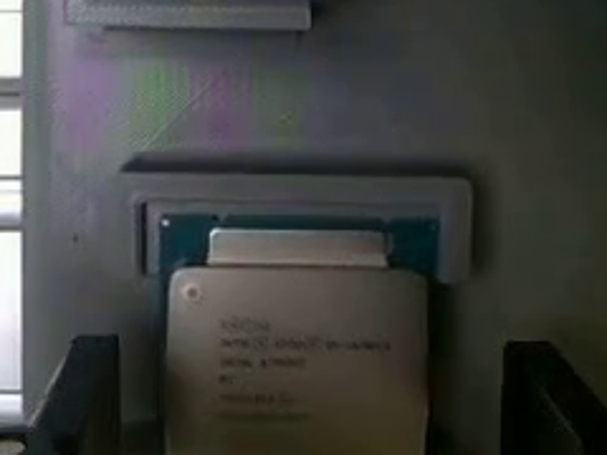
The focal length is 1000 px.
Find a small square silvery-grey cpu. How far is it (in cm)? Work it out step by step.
Location: (294, 362)
Opposite edges: (167, 379), (425, 383)
Size in the image = sqrt((425 - 167)^2 + (383 - 379)^2) = 258 px
True size: about 4.1 cm
Distance = focal length * true size / size in the image = 1000 * 4.1 / 258 = 15.9 cm
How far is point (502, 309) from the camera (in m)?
0.170
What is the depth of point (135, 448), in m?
0.167
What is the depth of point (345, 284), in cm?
15.8
